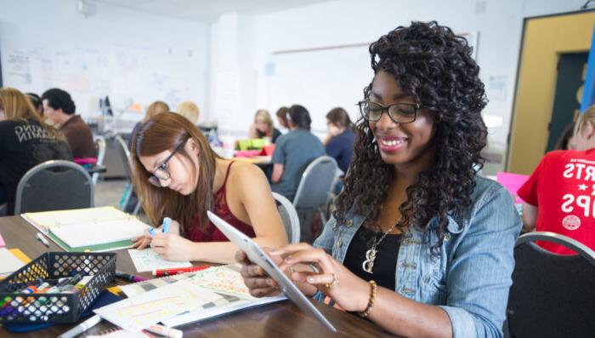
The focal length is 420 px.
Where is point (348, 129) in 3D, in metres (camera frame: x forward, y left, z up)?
(4.44, -0.55, 0.41)

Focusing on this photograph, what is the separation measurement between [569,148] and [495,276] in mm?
2026

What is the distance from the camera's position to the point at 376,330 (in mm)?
844

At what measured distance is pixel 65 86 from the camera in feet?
20.4

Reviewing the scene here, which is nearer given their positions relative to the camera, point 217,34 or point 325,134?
point 325,134

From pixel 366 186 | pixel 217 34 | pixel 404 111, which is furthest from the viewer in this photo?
pixel 217 34

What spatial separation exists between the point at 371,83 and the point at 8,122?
2.34m

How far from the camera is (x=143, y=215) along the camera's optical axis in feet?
13.8

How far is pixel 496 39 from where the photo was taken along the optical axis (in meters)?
4.10

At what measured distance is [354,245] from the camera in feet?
3.68

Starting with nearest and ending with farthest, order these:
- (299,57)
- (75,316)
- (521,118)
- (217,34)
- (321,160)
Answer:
(75,316), (321,160), (521,118), (299,57), (217,34)

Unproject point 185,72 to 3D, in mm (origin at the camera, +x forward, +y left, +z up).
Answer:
(7383, 1970, 1693)

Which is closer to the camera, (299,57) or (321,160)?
(321,160)

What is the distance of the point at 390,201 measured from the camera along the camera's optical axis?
115 centimetres

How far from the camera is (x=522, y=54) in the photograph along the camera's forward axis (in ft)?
13.0

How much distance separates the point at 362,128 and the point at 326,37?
4937mm

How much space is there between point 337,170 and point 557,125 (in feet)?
10.3

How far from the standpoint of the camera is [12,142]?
97.6 inches

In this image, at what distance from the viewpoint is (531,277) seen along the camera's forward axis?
51.3 inches

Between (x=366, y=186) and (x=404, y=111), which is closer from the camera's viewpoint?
(x=404, y=111)

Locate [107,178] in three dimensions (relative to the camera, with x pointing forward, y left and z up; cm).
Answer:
(635, 288, -14)

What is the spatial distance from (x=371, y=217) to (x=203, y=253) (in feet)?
1.64

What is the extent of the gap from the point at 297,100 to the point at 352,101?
1.08m
